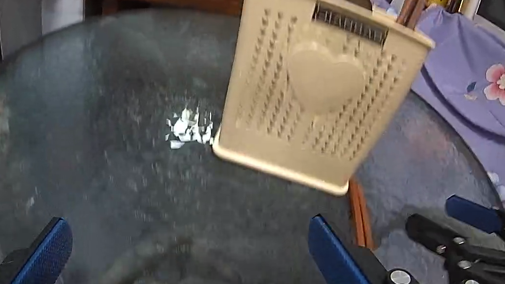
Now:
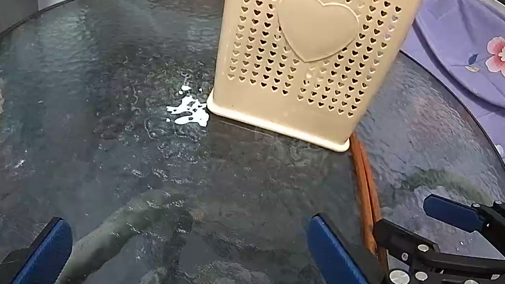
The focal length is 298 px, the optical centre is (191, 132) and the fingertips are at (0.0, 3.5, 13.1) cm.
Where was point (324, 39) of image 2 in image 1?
[330, 91]
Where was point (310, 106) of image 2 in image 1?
[313, 152]
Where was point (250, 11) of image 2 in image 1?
[260, 61]
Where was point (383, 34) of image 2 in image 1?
[388, 86]
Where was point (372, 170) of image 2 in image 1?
[368, 211]
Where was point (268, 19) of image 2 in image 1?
[277, 69]
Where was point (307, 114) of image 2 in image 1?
[310, 159]
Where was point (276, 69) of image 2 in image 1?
[282, 116]
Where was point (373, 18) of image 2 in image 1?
[379, 71]
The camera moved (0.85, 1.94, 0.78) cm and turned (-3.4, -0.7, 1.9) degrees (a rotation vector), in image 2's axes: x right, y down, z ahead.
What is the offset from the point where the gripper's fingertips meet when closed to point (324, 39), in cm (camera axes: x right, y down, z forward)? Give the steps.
Same point in image 1: (330, 91)
Lens distortion: too large to triangulate
Depth ≈ 18.2 cm
Right of the camera ≈ 9.1 cm
Down from the camera ≈ -6.3 cm
Offset = (right, down, depth) − fingertips = (9.1, -6.3, 18.2) − (0.0, 3.5, 13.1) = (9.1, -9.8, 5.1) cm
If I closed now, would that point be between the fingertips? no
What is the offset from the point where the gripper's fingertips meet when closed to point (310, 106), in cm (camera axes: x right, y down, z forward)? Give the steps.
Same point in image 1: (313, 152)
Lens distortion: too large to triangulate
Depth ≈ 22.1 cm
Right of the camera ≈ 9.4 cm
Down from the camera ≈ -2.0 cm
Offset = (right, down, depth) − fingertips = (9.4, -2.0, 22.1) − (0.0, 3.5, 13.1) = (9.4, -5.5, 9.0) cm
If I closed now, would that point be between the fingertips? no
